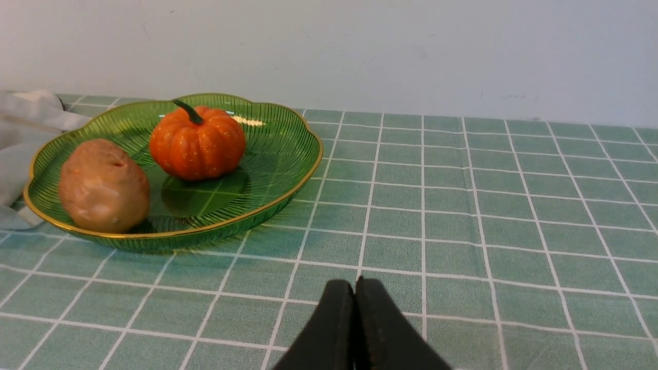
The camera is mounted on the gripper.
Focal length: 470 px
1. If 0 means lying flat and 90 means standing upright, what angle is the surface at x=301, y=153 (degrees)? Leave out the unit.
49
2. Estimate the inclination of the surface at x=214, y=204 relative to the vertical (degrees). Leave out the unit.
89
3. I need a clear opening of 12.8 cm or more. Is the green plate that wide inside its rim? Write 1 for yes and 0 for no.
1
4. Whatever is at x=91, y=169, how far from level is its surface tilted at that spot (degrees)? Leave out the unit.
21
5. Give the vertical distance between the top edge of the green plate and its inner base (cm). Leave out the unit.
3.7
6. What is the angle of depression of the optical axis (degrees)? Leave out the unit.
34
